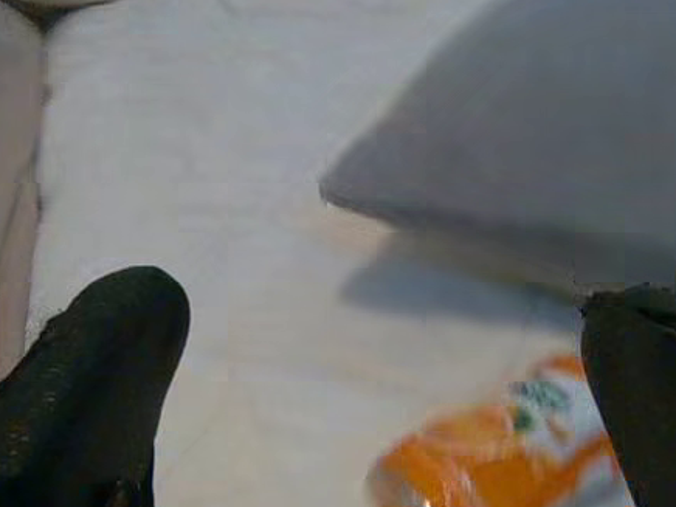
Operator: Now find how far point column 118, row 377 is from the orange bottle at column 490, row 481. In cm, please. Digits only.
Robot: 17.6
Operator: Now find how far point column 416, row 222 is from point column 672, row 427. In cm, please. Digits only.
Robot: 23.2
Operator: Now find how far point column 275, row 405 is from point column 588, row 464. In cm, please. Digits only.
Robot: 16.1
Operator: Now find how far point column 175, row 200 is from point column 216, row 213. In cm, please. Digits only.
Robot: 4.5
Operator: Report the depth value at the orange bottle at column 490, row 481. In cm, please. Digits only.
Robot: 21.7
